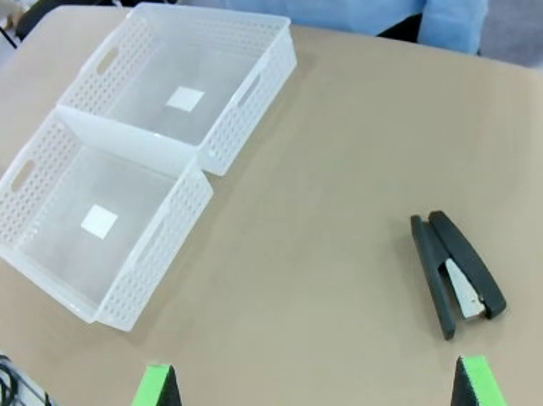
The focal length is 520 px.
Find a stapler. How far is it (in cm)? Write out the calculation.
Pixel: (454, 273)
Endpoints: (425, 279), (482, 260)
Span in the image = √((482 − 425)² + (279 − 260)²) = 60 px
Actual span ≈ 5.5 cm
Depth = focal length × actual span ÷ span in the image = 520 × 5.5 ÷ 60 = 47.7 cm
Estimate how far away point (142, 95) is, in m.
0.725
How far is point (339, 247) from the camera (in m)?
0.530
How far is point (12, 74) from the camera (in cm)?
90.2
